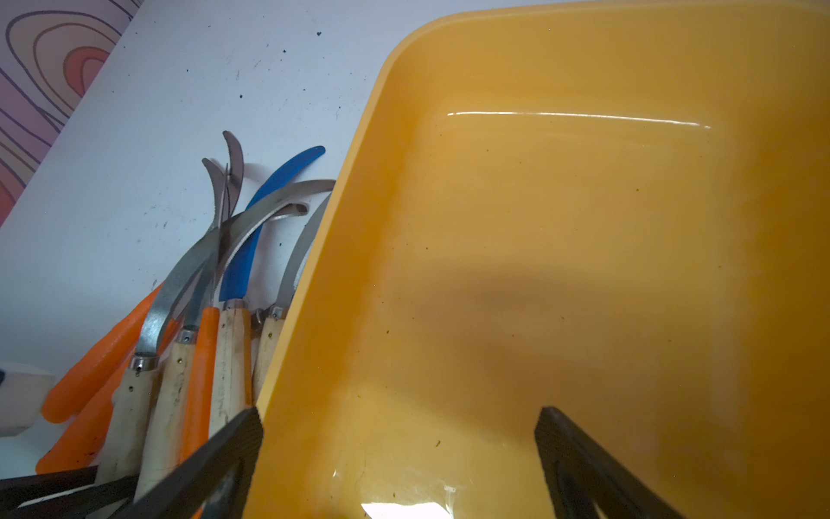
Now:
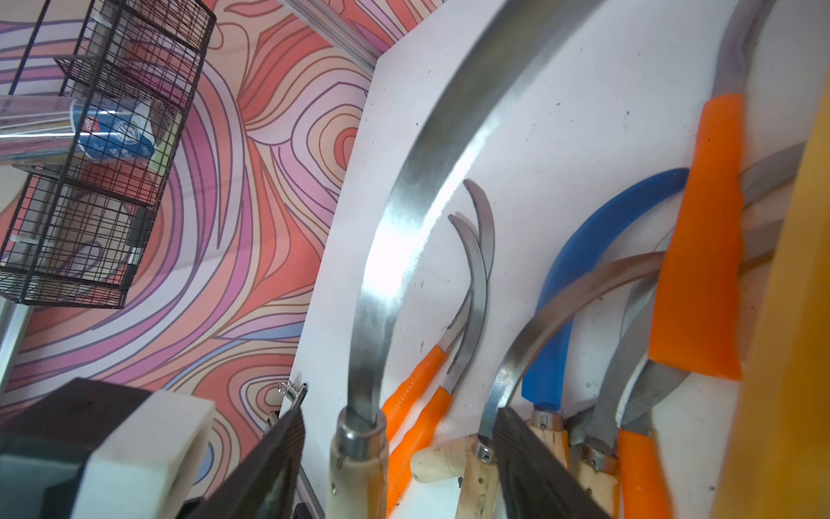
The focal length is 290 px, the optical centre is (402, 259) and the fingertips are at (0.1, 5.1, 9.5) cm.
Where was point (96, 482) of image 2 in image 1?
out of view
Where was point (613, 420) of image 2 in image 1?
[292, 285]
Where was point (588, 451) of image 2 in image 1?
[273, 309]
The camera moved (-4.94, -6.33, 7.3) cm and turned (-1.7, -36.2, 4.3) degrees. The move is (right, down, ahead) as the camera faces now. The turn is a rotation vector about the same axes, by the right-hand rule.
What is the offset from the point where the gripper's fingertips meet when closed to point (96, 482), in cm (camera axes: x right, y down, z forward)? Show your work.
Match in image 1: out of view, so can't triangulate
Depth by eye ≈ 8.0 cm
Right of the camera ≈ -8.5 cm
Down from the camera ≈ 5.8 cm
From the fingertips = (right, down, depth) − fingertips = (-8.5, 5.8, 8.0) − (0.1, 5.1, 9.5) = (-8.6, 0.7, -1.5) cm
Is that point where the fingertips would close? no
